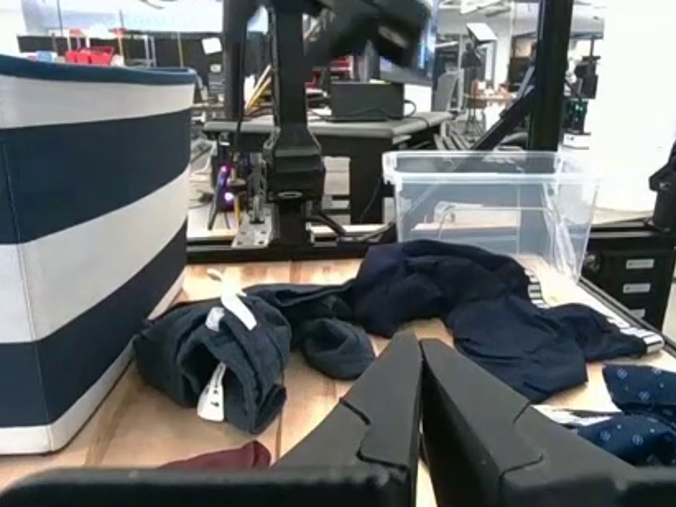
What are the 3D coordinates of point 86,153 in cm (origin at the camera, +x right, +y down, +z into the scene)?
(-18.5, -7.3, 40.4)

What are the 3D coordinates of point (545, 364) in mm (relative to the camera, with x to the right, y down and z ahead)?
(203, 109, 507)

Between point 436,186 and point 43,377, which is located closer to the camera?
point 43,377

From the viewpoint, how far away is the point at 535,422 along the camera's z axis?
68 millimetres

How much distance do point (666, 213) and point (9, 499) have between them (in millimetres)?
1171

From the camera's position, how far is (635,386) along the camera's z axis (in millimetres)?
364

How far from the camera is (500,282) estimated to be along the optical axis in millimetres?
631

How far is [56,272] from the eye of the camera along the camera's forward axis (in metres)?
0.394

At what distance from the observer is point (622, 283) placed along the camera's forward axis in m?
1.038

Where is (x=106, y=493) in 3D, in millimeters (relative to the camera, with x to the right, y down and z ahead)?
(-15, 16, 36)

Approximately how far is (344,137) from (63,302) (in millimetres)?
1004

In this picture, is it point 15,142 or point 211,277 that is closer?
point 15,142

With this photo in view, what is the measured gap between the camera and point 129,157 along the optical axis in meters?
0.474

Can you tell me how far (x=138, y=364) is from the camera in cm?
51.3

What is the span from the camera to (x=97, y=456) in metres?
0.421

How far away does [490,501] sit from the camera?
6.2cm

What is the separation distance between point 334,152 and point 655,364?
3.167 feet

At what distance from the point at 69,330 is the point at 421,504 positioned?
297 mm

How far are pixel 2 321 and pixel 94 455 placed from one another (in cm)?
12.6

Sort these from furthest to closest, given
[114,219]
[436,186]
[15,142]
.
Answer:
[436,186]
[114,219]
[15,142]

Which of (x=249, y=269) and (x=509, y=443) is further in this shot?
(x=249, y=269)

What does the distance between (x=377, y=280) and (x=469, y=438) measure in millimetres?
551

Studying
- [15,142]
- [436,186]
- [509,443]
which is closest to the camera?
[509,443]
